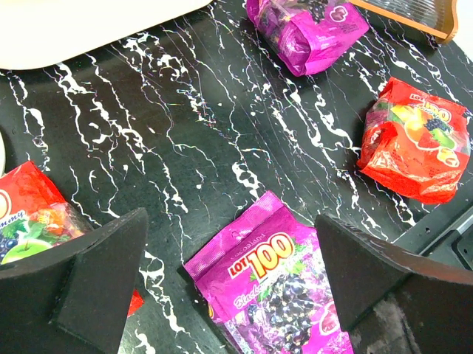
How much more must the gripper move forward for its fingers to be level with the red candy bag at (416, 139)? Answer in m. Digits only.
0.217

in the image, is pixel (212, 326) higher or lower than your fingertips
lower

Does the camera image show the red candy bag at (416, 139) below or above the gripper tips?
above

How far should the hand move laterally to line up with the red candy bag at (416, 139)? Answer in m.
0.247 to the right

